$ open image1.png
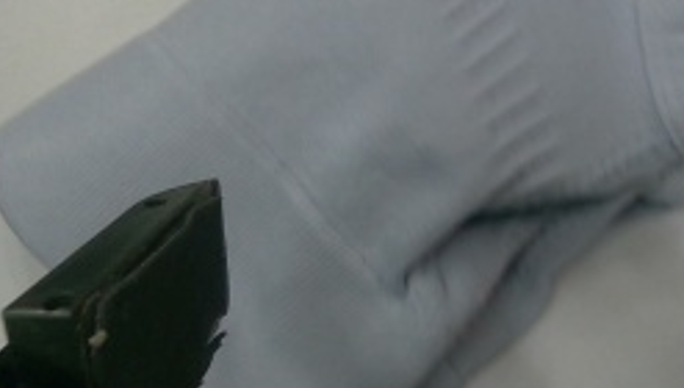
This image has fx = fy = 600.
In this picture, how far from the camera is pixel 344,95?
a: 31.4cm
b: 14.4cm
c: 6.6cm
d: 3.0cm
b
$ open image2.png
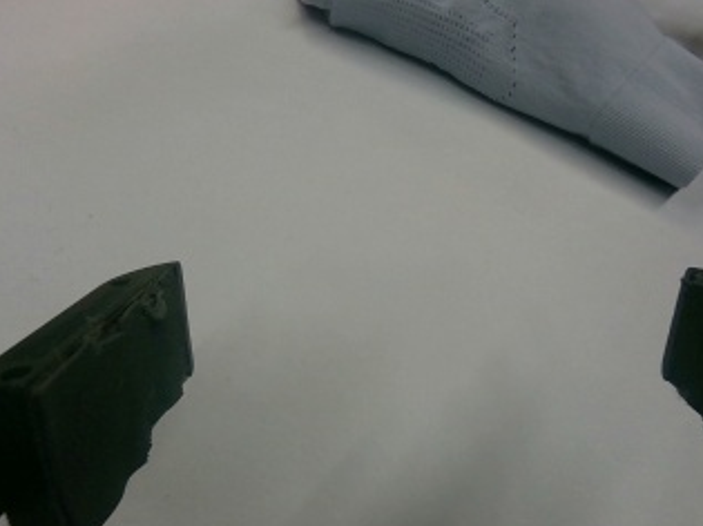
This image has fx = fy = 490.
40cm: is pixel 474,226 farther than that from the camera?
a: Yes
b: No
b
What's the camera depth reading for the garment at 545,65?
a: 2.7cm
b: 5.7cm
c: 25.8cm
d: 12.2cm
c
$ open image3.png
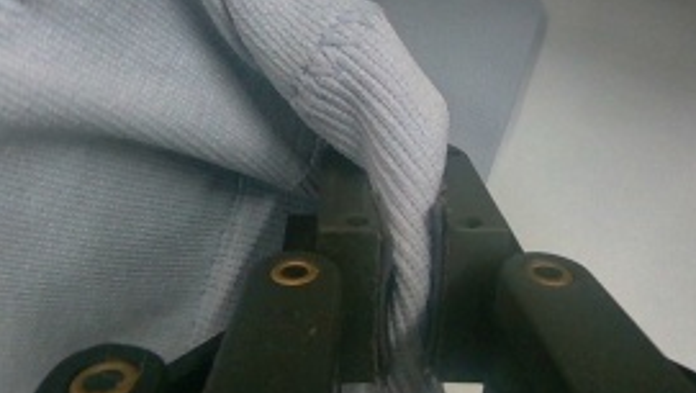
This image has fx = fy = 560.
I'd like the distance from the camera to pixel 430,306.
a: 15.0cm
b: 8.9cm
b
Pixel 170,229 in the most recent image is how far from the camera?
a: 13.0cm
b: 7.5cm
a
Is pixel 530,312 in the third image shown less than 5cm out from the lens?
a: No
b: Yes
a
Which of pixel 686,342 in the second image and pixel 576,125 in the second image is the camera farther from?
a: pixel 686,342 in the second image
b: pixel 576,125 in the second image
b
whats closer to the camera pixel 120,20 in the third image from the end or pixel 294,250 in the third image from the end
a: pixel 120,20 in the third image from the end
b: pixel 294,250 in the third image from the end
b
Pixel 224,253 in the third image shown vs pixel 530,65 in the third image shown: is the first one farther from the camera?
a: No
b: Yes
a
